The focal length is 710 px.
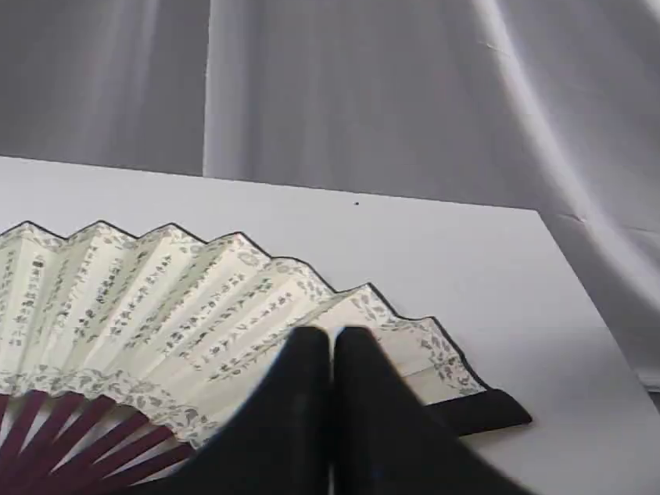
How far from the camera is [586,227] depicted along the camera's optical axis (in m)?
1.406

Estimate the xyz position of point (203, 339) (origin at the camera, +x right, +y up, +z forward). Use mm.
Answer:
(-79, -57, 448)

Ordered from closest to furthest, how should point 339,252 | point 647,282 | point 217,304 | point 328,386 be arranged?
1. point 328,386
2. point 217,304
3. point 339,252
4. point 647,282

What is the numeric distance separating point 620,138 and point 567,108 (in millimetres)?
125

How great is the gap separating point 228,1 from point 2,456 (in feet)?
3.416

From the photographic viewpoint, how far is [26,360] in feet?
1.381

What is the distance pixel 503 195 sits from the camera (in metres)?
1.377

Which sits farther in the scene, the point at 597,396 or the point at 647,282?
the point at 647,282

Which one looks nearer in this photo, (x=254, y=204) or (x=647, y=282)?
(x=254, y=204)

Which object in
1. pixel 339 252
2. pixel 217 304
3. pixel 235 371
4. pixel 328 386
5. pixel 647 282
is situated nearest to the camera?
pixel 328 386

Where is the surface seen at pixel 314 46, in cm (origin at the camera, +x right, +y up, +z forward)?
(-2.7, 36.2, 126.9)

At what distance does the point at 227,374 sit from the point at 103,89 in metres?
1.059

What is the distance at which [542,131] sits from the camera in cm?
132.8

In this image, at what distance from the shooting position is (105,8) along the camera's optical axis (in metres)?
1.277

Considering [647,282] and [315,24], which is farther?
[647,282]

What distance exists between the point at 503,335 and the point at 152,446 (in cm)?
25.9

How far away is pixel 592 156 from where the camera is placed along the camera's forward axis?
136.9 centimetres

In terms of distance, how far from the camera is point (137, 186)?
0.657 m

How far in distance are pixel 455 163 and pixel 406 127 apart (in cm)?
11.9

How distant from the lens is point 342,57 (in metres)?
1.274

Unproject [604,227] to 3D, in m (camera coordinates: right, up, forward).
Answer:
(0.547, 0.041, 1.427)

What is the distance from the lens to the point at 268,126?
4.393 ft

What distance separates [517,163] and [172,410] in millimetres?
1082
